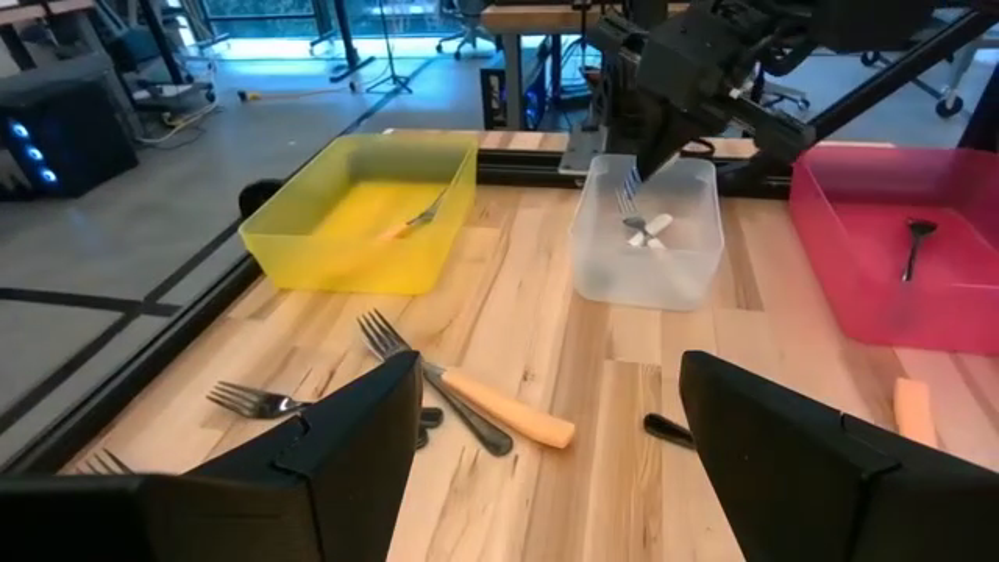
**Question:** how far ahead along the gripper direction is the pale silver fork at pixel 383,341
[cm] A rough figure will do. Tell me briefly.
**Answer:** Estimated 28cm.

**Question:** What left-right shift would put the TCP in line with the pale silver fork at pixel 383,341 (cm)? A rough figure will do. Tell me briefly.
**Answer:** Roughly 11cm to the left for the pale silver fork at pixel 383,341.

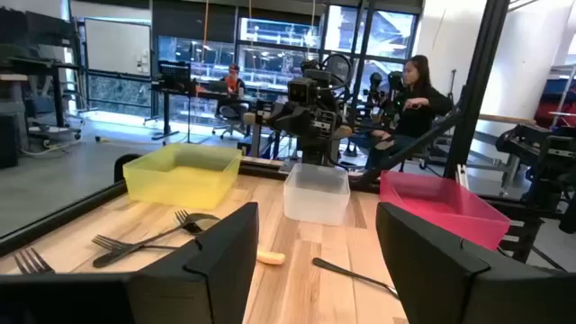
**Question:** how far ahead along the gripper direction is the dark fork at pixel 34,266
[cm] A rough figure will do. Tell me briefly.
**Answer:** Estimated 19cm.

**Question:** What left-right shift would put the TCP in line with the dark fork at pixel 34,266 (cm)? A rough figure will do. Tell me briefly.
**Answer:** Roughly 32cm to the left for the dark fork at pixel 34,266.

